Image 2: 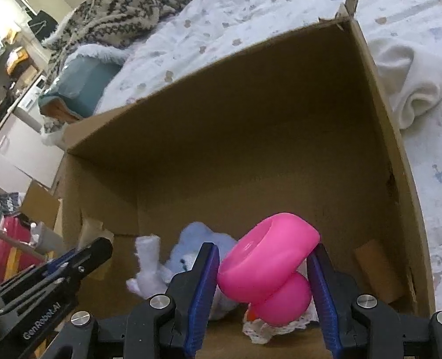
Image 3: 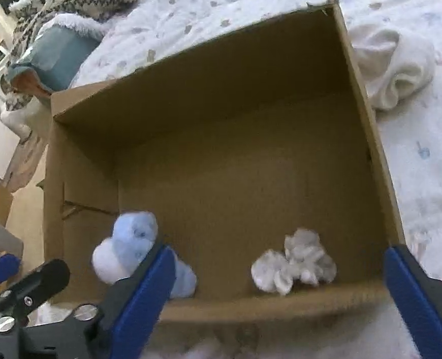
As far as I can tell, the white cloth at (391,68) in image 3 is 239 millimetres from the camera.
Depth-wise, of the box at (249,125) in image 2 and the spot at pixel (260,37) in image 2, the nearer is the box at (249,125) in image 2.
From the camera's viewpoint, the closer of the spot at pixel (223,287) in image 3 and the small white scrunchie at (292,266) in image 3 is the small white scrunchie at (292,266) in image 3.
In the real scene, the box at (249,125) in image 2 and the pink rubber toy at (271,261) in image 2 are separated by 164 millimetres, point to point.
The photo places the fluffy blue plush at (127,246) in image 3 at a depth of 233 millimetres.
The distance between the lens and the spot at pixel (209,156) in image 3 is 308 millimetres.
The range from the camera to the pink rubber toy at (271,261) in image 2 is 98 millimetres.
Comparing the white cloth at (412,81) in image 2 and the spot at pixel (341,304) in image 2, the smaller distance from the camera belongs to the spot at pixel (341,304) in image 2.
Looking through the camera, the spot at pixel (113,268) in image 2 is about 271 millimetres away.
